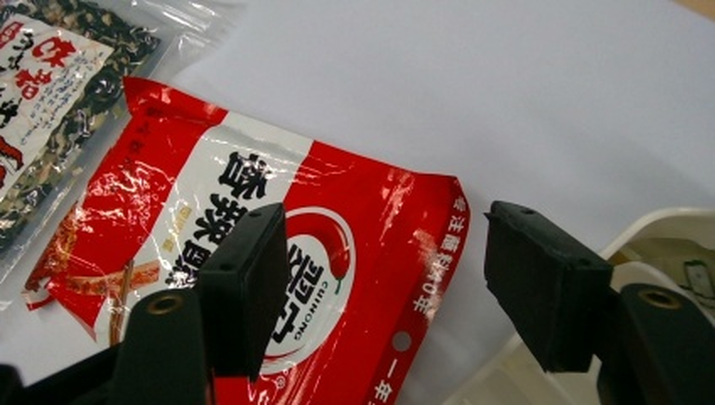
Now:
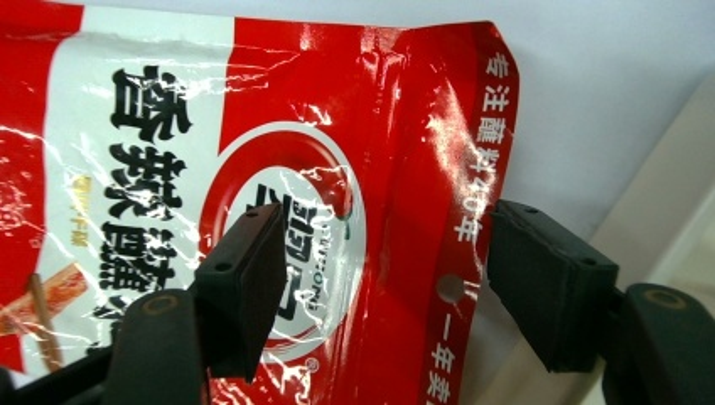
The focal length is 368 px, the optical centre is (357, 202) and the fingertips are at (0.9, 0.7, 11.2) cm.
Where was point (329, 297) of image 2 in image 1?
[311, 333]
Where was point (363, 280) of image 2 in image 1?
[338, 326]
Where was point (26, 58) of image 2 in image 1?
[185, 131]
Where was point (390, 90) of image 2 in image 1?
[393, 205]
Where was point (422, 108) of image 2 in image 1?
[411, 222]
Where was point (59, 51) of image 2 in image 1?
[206, 133]
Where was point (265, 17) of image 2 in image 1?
[332, 145]
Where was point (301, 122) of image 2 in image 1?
[333, 211]
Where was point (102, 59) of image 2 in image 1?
[228, 143]
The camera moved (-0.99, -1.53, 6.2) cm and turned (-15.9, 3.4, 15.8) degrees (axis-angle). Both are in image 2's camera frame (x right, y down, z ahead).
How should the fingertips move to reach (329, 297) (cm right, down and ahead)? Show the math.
In image 1: (311, 333)
Lens distortion: small
Corrected for the turn = (311, 333) rotated by (15.9, -3.4, -15.8) degrees = (314, 237)
Shift in y = 237 - 297 = -60 px
Pixels from centre = 237 - 202 = 35 px
Depth = (focal length · move down - pixels from centre · move ahead) / shift = (368 · (-1.53) - 35 · 6.2) / (-60) = (-563.04 - 217) / (-60) = -780.04 / (-60) = 13.0 cm
Right of the camera = (x - centre x) · depth / focal length = (329 - 357) · 13.0 / 368 = -1.0 cm
Down from the camera = (y - centre y) · depth / focal length = (297 - 202) · 13.0 / 368 = 3.4 cm
Offset = (right, down, depth) - fingertips = (-1.0, 3.4, 13.0) - (0.9, 0.7, 11.2) = (-1.9, 2.7, 1.8) cm
Between the fingers? no
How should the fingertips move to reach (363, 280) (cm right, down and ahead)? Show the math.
In image 1: (338, 326)
Lens distortion: small
Corrected for the turn = (338, 326) rotated by (15.9, -3.4, -15.8) degrees = (337, 224)
Shift in y = 224 - 280 = -56 px
Pixels from centre = 224 - 202 = 22 px
Depth = (focal length · move down - pixels from centre · move ahead) / shift = (368 · (-1.53) - 22 · 6.2) / (-56) = (-563.04 - 136.4) / (-56) = -699.44 / (-56) = 12.5 cm
Right of the camera = (x - centre x) · depth / focal length = (363 - 357) · 12.5 / 368 = 0.2 cm
Down from the camera = (y - centre y) · depth / focal length = (280 - 202) · 12.5 / 368 = 2.6 cm
Offset = (right, down, depth) - fingertips = (0.2, 2.6, 12.5) - (0.9, 0.7, 11.2) = (-0.7, 1.9, 1.3) cm
Between the fingers? no
